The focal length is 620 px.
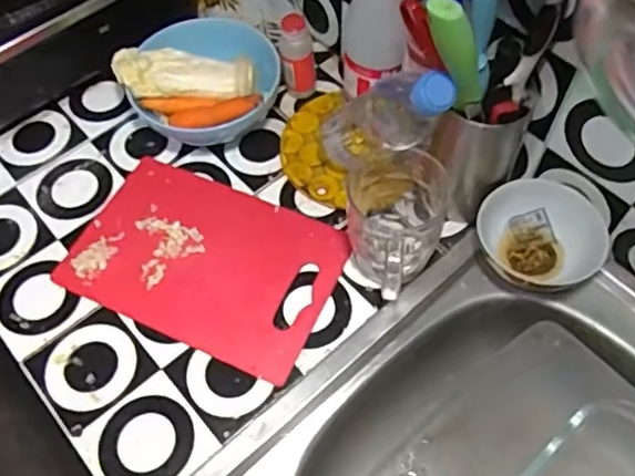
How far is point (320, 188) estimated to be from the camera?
0.690 meters

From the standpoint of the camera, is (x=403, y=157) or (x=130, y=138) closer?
(x=403, y=157)

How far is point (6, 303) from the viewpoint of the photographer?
25.00 inches

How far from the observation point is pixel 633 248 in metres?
0.590

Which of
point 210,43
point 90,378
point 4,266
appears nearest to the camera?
point 90,378

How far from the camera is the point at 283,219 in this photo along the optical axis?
0.664 meters

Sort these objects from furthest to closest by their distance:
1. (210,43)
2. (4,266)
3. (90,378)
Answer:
(210,43)
(4,266)
(90,378)

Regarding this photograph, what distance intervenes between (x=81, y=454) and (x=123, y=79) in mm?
382

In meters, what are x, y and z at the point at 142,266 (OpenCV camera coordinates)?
(-0.180, 0.029, 0.638)

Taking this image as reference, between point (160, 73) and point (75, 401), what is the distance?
0.352 m

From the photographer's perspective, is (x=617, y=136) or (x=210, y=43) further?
(x=210, y=43)

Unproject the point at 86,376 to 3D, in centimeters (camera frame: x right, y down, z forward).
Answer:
(-21.9, 13.2, 59.2)

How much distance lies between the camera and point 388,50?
648mm

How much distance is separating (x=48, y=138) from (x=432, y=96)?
19.00 inches

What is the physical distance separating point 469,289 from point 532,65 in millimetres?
220

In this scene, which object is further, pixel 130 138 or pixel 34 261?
pixel 130 138

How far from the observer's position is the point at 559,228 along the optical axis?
2.040 feet

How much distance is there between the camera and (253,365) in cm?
59.1

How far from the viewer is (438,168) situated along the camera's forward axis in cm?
60.2

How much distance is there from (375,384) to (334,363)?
0.073m

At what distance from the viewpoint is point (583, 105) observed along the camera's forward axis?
54.1 cm

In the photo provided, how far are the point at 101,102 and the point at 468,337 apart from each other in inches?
20.17

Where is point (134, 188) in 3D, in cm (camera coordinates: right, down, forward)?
(-20.5, -5.5, 69.5)
